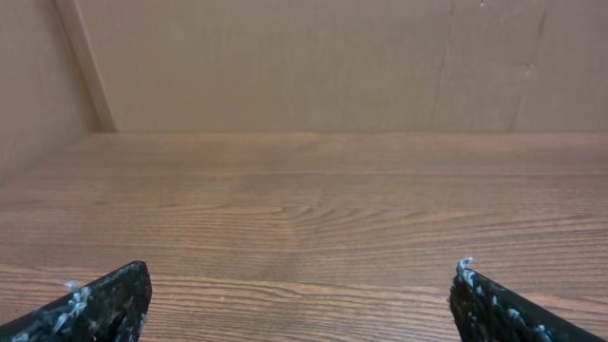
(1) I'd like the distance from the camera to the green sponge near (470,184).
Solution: No green sponge in view, so I can't say.
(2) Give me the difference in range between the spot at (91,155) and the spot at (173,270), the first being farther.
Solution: ~25.9 cm
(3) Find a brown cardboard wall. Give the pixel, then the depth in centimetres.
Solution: (284,66), 57.7 cm
